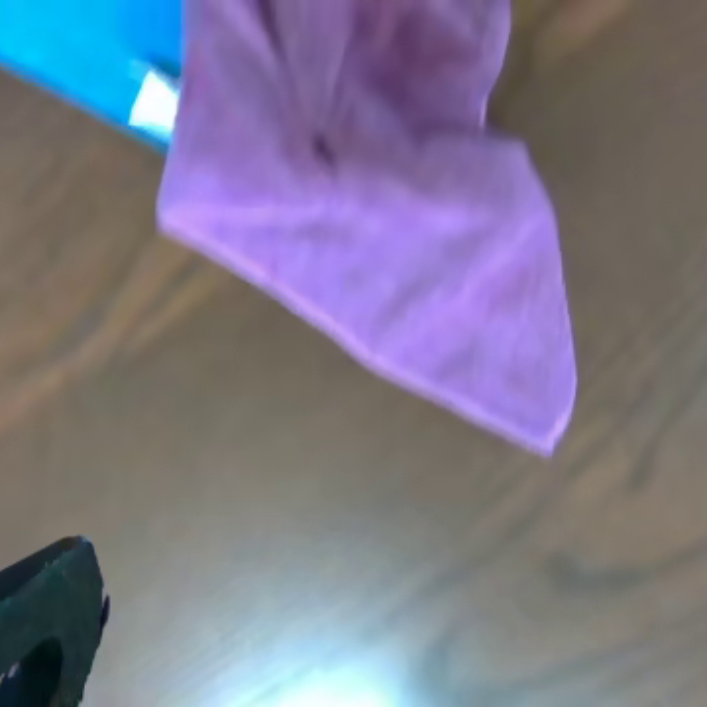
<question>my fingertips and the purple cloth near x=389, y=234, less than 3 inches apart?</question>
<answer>No.</answer>
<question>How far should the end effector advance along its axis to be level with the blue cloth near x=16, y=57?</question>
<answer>The forward offset of the blue cloth near x=16, y=57 from the gripper's fingertips along the gripper's pointing direction is 22.2 centimeters.</answer>
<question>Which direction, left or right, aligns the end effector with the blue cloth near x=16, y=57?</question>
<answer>To bring the tool in line with the blue cloth near x=16, y=57, nudge it left.</answer>
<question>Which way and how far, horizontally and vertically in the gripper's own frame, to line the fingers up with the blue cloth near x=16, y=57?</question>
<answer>To line the gripper up with the blue cloth near x=16, y=57 in its own frame, it should move 16.5 centimeters to the left and 7.3 centimeters up.</answer>
